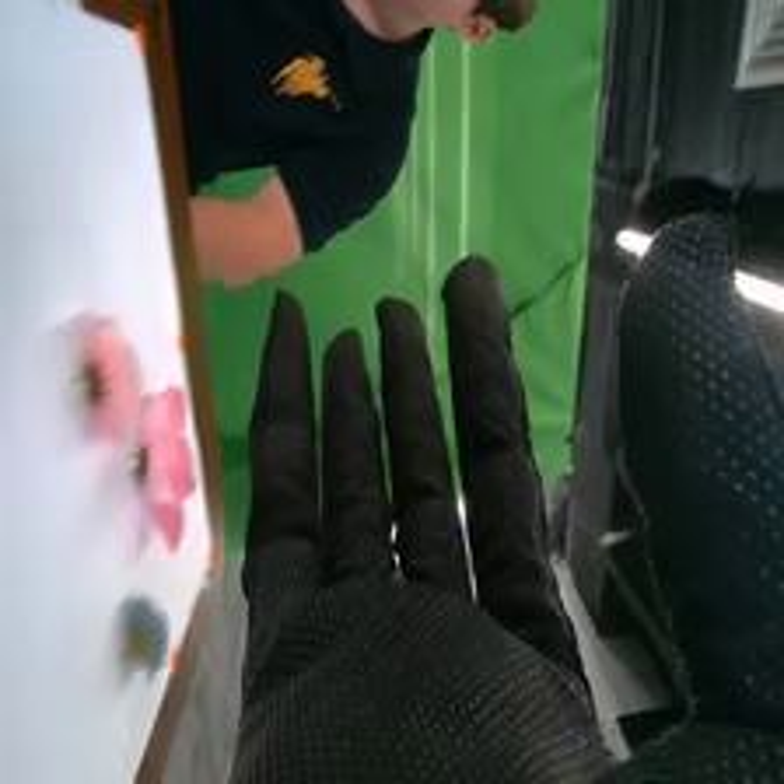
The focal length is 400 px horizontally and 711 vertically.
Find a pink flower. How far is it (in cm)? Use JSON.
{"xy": [110, 372], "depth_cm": 24.3}
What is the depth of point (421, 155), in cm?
135.7
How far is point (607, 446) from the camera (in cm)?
281.2
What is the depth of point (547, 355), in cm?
151.9
